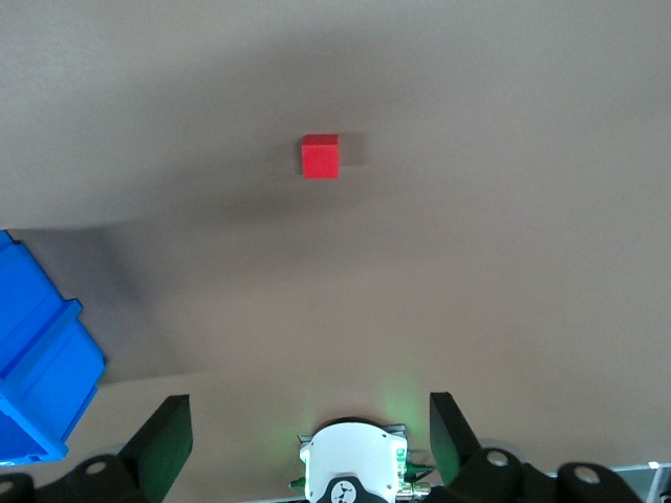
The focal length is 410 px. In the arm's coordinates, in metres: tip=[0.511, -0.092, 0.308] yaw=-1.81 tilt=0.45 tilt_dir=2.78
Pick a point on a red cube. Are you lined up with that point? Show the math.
Red cube: pixel (320, 156)
Spot straight below the gripper: (340, 152)
Error right in the image ≈ -0.019 m
Error up in the image ≈ 0.006 m
Image right, in the arm's axes = (cos(yaw), sin(yaw)) = (cos(-1.81), sin(-1.81)) = (-0.237, -0.972)
Image up, in the arm's axes = (-sin(yaw), cos(yaw)) = (0.972, -0.237)
Move = error right * image right + error up * image up = -0.019 * (-0.237, -0.972) + 0.006 * (0.972, -0.237) = (0.010, 0.017) m
Target = tip + move = (0.511, -0.092) + (0.010, 0.017) = (0.521, -0.075) m
Distance to move = sqrt(0.010^2 + 0.017^2) = 0.01972 m
Lined up (within 0.02 m)? 0.01972 < 0.02, so yes
